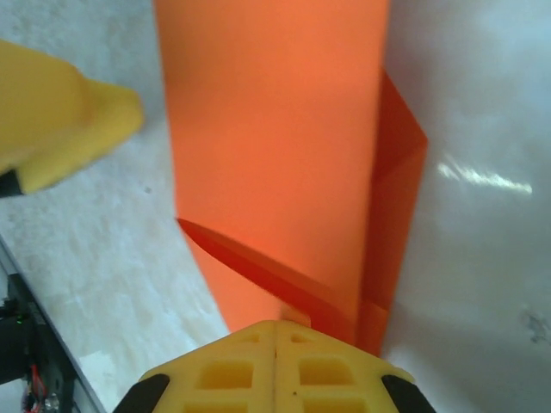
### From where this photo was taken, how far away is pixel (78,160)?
Pixel (78,160) sits about 13.7 centimetres away.

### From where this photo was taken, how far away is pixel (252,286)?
Pixel (252,286) sits about 11.4 centimetres away.

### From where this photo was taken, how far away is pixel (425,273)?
Pixel (425,273) sits about 9.3 centimetres away.

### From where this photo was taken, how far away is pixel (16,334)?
Pixel (16,334) sits about 31.7 centimetres away.

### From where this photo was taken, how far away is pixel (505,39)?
Pixel (505,39) sits about 7.8 centimetres away.

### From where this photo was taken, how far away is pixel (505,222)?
Pixel (505,222) sits about 8.0 centimetres away.

